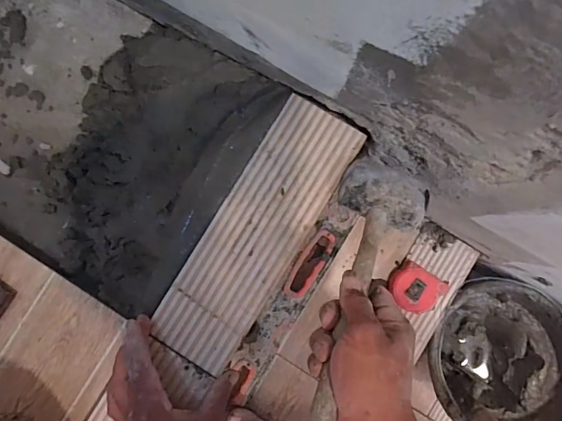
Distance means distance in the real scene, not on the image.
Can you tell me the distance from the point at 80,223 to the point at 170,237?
0.126 m

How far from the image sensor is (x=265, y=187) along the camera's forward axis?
0.464 meters

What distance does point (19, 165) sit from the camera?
519 mm

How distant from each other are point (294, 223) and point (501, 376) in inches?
23.79

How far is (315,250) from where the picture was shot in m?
0.697

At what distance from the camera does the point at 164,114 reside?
488mm

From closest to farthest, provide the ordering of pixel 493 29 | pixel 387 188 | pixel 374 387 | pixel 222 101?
pixel 493 29 → pixel 374 387 → pixel 387 188 → pixel 222 101

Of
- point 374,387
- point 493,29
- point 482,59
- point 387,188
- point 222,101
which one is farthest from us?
point 222,101

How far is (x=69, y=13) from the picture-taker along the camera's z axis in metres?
0.530

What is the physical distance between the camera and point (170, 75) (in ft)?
1.594

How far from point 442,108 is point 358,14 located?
0.315ft

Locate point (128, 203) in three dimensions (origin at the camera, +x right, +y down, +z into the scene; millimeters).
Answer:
(-180, -9, 481)

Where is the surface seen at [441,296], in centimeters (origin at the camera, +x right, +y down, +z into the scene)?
(26.1, 13.9, 66.0)

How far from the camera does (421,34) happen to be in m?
0.229

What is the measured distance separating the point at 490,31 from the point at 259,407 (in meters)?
0.636

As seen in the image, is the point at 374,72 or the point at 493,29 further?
the point at 374,72

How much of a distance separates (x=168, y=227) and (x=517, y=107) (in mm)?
366

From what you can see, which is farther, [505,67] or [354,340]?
[354,340]

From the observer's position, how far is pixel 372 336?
0.299m

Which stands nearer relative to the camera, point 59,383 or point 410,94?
point 410,94

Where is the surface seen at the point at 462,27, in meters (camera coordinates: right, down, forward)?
(0.092, -0.093, 0.206)

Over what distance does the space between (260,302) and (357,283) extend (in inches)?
5.50

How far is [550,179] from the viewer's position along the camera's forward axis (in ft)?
0.975
